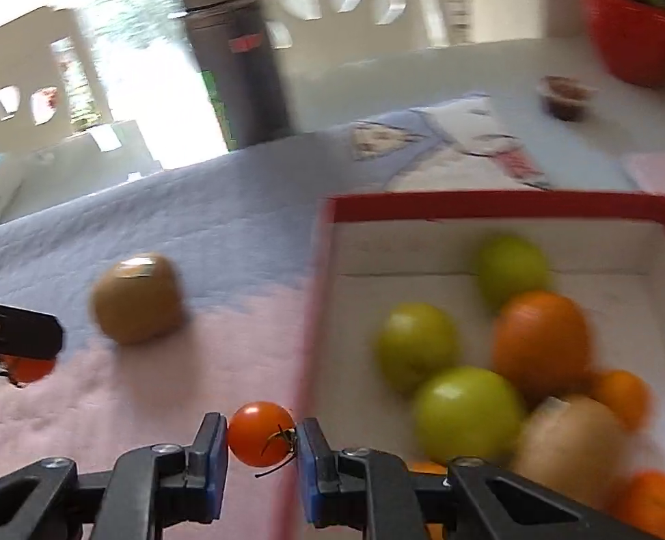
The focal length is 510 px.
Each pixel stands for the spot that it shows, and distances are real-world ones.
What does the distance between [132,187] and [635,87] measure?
0.572m

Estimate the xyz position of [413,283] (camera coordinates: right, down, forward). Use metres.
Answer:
(0.052, 0.008, 0.325)

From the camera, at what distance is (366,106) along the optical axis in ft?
1.707

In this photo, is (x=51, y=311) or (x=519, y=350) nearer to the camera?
(x=519, y=350)

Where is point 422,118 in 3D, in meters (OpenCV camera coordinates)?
(0.079, -0.129, 0.421)

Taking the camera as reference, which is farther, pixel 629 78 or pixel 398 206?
pixel 629 78

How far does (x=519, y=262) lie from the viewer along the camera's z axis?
27.4 cm

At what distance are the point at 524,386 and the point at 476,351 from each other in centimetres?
5.6

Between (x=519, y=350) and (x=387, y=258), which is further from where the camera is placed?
(x=387, y=258)

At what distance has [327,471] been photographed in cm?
9.6

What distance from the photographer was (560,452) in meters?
0.193

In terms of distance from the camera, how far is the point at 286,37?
660 mm

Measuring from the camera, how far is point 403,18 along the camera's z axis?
680 millimetres

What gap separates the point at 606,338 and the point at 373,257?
15.6 centimetres

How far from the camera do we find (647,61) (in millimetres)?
472

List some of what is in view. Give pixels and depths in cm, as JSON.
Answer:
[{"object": "red box", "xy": [657, 211], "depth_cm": 26.8}]

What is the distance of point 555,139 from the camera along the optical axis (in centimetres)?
44.9

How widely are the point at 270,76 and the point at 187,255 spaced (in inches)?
6.78
